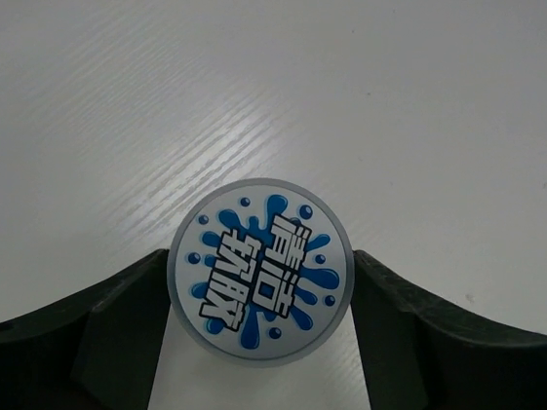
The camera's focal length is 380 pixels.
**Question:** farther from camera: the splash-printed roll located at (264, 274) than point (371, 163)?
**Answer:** no

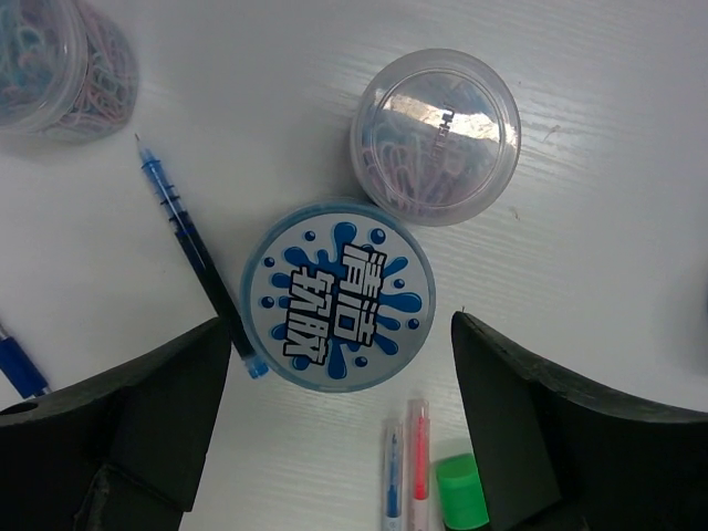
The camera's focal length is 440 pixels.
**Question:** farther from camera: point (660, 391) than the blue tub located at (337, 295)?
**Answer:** yes

